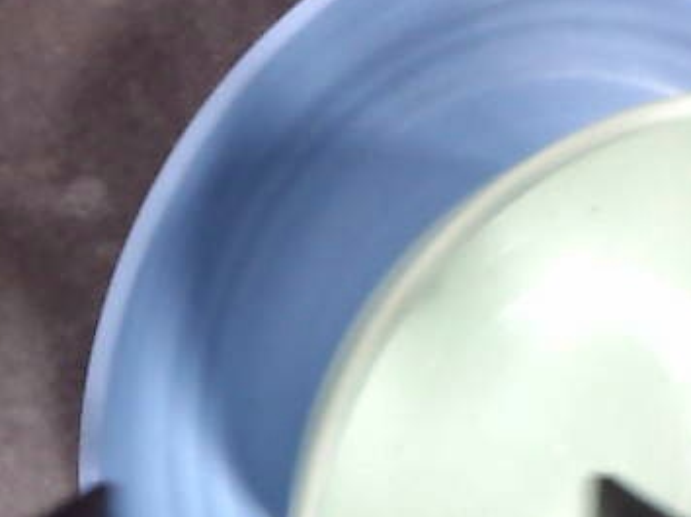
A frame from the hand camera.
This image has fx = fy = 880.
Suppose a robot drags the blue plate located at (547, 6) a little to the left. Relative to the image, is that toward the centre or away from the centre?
toward the centre
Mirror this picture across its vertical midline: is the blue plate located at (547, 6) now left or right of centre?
left
